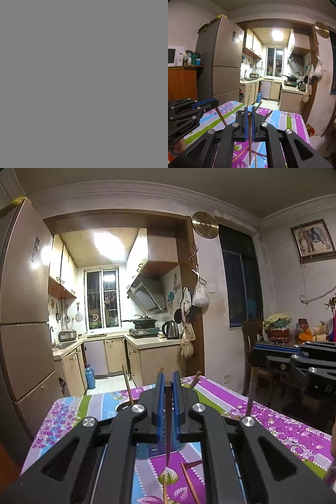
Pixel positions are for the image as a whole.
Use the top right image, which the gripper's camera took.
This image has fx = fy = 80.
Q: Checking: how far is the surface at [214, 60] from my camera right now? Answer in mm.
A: 795 millimetres
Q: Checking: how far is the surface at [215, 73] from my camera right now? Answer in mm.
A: 836 millimetres
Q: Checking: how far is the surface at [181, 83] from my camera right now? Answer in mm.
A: 636 millimetres
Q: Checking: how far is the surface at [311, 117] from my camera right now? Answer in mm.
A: 1031 millimetres
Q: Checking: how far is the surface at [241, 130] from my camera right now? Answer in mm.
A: 72 millimetres
